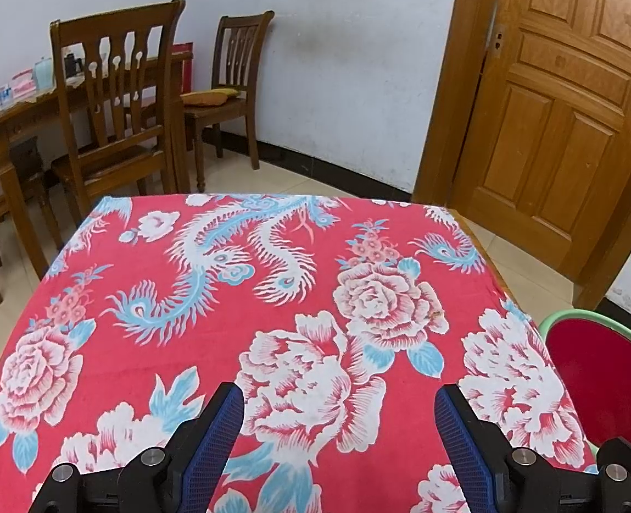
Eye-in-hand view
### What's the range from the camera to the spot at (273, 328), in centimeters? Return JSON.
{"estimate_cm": 29}

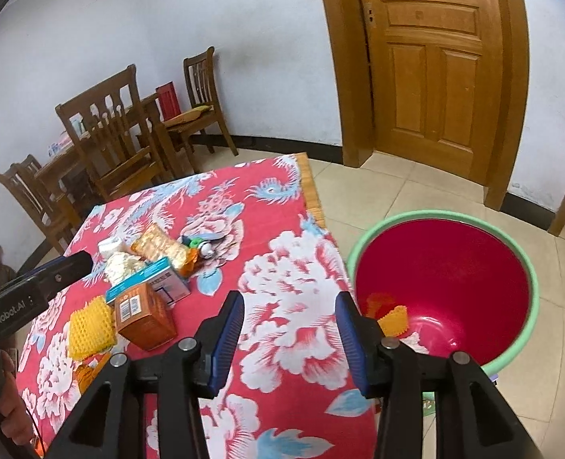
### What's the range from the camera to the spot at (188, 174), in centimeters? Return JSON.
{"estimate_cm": 173}

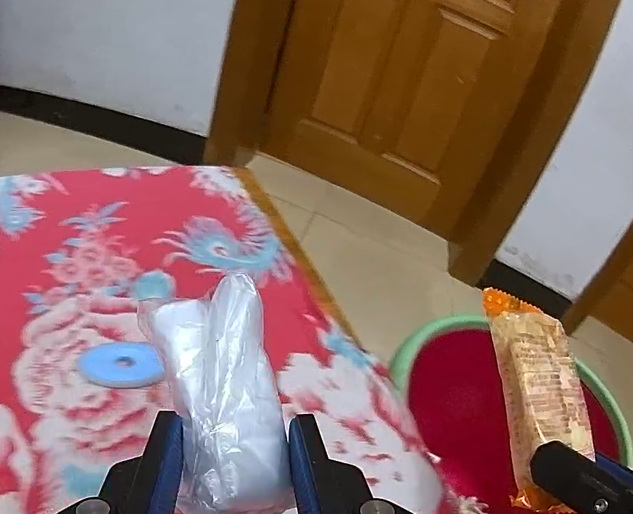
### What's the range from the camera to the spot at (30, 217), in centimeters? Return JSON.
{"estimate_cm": 29}

